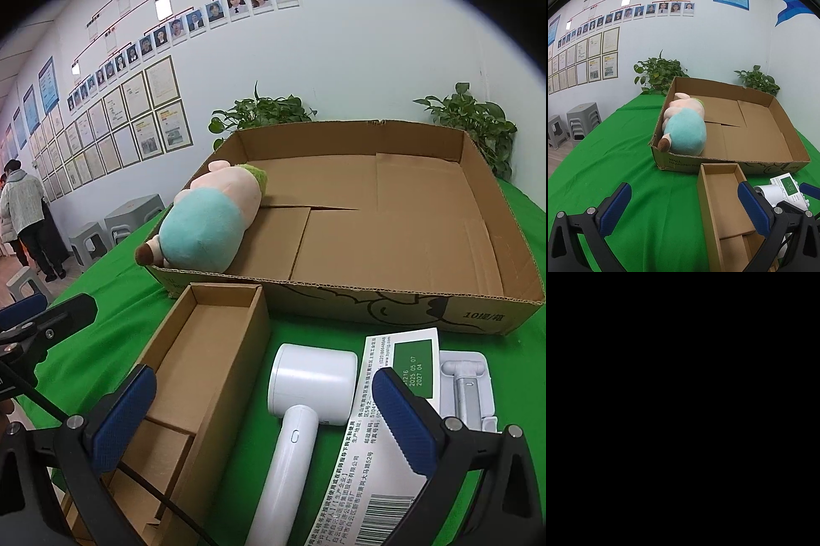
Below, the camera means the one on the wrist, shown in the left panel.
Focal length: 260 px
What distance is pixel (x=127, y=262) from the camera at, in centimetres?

Approx. 46 cm.

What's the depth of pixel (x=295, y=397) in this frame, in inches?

Approx. 6 in.

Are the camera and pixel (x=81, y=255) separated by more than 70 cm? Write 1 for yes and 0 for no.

1

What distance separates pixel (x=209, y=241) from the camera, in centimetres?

Approx. 27 cm.

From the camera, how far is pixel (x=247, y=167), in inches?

Approx. 14 in.

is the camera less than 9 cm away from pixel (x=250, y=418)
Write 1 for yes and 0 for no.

0

